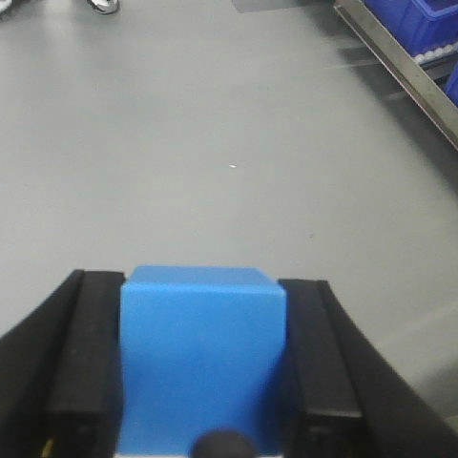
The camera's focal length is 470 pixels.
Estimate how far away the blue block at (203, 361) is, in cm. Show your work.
Actual span ≈ 3.9 cm
Endpoints: (121, 360), (279, 363)
Apparent span = sqrt((279 - 121)^2 + (363 - 360)^2) = 158 px
Depth = focal length * actual span / apparent span = 470 * 3.9 / 158 = 11.6 cm
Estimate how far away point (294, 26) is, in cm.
176.8
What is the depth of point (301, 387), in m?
0.098
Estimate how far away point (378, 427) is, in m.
0.082
